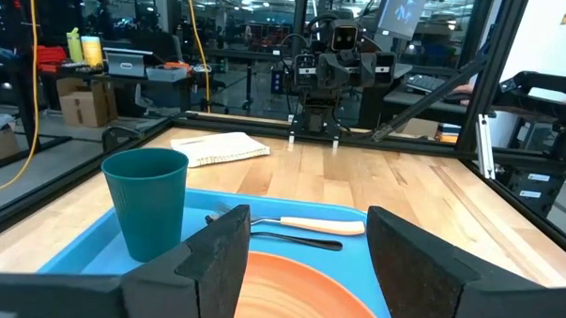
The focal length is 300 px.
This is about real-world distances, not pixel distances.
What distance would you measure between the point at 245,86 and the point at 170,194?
3.446m

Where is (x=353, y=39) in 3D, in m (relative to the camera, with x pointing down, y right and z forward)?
(-0.218, 0.128, 0.560)

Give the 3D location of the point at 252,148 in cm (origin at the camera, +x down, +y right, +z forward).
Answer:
(-2.2, -6.6, 66.3)

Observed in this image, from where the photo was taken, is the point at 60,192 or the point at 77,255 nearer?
the point at 77,255

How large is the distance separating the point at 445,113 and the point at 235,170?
804 mm

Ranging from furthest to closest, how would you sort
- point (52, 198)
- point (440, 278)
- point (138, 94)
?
point (138, 94)
point (52, 198)
point (440, 278)

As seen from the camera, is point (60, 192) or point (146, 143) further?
point (146, 143)

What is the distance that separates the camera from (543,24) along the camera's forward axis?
3008mm

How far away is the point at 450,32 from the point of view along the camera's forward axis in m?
3.821

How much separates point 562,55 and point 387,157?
137.47 inches

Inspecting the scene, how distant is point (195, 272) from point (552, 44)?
4.131 meters

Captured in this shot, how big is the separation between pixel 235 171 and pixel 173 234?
250 millimetres

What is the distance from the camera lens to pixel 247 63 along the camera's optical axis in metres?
3.566

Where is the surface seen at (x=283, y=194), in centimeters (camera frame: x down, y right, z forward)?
(6.0, 0.1, 50.7)

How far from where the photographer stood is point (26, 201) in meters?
0.388

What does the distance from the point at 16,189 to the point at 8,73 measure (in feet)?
2.668

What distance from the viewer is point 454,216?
495 mm

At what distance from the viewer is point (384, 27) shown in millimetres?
1209

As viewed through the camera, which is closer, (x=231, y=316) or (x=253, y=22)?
(x=231, y=316)

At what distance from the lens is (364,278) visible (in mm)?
339

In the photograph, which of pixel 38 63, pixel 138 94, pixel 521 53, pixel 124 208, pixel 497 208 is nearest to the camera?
pixel 124 208

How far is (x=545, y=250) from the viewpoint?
16.87 inches

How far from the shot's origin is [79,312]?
3.6 centimetres
